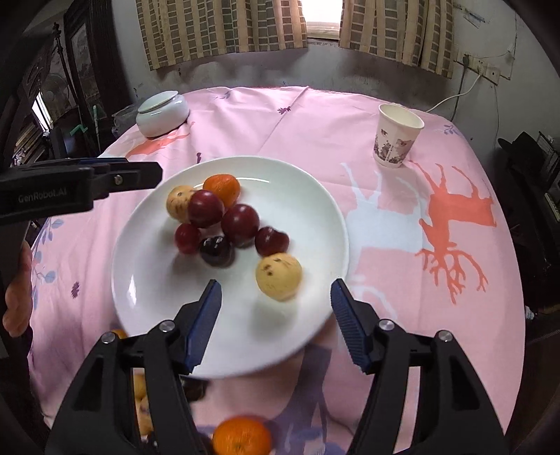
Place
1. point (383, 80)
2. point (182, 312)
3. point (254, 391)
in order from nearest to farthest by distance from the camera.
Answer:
point (182, 312) → point (254, 391) → point (383, 80)

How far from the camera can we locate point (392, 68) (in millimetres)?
635

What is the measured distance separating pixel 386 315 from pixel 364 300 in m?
0.027

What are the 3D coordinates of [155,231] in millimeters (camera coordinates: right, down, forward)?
(-154, 4, 242)

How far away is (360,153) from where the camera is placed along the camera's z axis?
0.311m

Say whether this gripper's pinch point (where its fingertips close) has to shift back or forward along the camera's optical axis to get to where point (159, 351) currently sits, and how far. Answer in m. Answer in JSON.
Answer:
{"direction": "back", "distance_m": 0.071}

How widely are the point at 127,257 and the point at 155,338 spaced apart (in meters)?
0.193

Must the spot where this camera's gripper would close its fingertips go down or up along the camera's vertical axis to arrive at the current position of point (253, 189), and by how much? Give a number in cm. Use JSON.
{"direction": "up", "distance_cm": 8.4}

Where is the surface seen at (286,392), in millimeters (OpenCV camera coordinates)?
(8, 138, 142)

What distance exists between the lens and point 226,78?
93.1 cm

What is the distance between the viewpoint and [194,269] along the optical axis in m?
0.213

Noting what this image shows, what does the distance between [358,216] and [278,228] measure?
9.5 centimetres

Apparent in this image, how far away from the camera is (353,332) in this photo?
0.081 meters

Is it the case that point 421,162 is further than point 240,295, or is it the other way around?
point 421,162

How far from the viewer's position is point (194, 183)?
0.881 ft

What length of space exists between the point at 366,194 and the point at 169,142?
15.50 inches

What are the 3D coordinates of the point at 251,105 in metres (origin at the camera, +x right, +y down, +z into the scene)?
(-0.061, -0.289, 0.443)

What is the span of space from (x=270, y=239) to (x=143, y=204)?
0.176m

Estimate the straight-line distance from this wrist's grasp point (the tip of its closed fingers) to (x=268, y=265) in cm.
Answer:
4.0

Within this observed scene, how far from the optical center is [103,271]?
0.220 metres

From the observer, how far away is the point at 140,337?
6.9 cm

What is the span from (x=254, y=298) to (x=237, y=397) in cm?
9.7

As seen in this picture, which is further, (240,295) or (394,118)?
(394,118)

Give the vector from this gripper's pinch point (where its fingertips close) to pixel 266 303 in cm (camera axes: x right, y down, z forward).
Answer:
(-1.1, 3.2, 5.8)

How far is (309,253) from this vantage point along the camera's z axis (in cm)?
20.9

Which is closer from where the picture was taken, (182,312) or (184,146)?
(182,312)

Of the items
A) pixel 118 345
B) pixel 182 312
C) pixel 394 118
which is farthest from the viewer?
pixel 394 118
